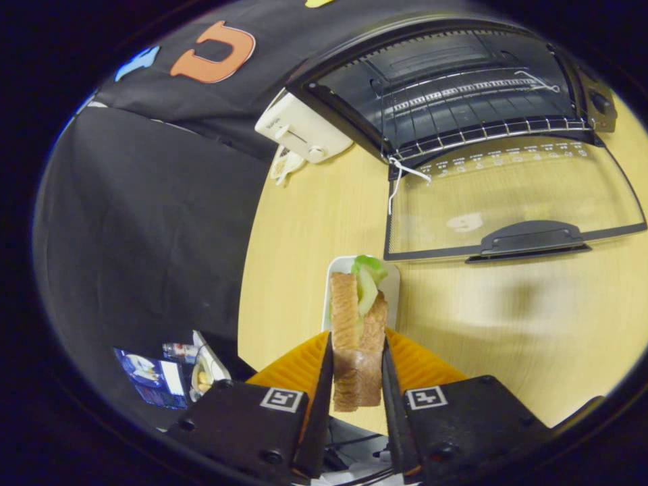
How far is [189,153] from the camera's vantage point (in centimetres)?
66.3

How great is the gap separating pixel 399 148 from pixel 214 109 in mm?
732

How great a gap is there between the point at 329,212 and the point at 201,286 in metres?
0.68

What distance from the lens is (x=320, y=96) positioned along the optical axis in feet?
0.54

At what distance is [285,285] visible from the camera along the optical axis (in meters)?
0.37

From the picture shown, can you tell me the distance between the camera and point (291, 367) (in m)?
0.09

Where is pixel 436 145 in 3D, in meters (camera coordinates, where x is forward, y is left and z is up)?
(0.202, -0.120, 0.128)

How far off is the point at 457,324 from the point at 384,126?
0.27m

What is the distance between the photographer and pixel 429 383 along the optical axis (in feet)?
0.22

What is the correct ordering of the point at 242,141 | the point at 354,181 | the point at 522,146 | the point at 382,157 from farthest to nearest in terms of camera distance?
the point at 242,141 > the point at 354,181 > the point at 382,157 > the point at 522,146

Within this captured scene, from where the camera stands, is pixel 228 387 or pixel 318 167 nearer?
pixel 228 387

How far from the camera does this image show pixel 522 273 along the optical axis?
0.13 m

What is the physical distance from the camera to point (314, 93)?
0.519ft

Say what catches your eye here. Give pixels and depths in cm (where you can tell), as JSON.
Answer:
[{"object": "white boxy appliance", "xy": [300, 128], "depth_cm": 30.4}, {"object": "light wooden tabletop", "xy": [526, 337], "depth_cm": 10.7}, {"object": "wire rack", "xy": [480, 121]}, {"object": "black toaster oven", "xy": [459, 73]}, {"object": "small white rectangular plate", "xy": [391, 281]}, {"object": "black handle", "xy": [533, 237], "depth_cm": 10.5}]

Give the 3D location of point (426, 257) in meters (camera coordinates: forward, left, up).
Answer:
(0.170, -0.085, -0.014)

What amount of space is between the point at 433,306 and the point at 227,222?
794 mm

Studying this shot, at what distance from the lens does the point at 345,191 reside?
330mm

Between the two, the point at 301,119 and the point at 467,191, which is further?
the point at 301,119
